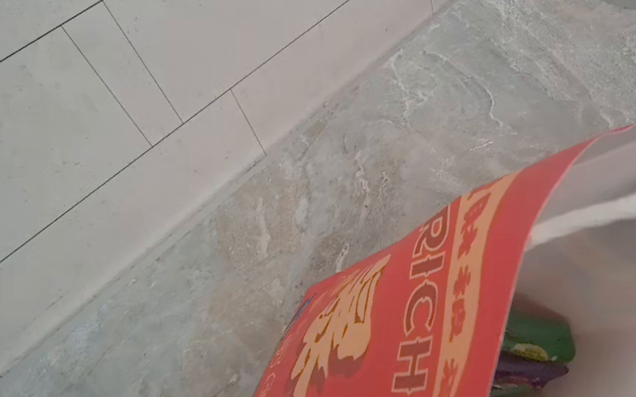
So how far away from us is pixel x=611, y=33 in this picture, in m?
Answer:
About 0.516 metres from the camera.
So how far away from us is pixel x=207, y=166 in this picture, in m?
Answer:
About 0.586 metres from the camera.
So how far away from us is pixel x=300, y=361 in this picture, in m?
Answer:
About 0.189 metres from the camera.
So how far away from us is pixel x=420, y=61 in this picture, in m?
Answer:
About 0.586 metres from the camera.
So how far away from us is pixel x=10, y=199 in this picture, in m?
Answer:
About 0.504 metres from the camera.
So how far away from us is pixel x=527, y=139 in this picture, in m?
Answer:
About 0.465 metres from the camera.
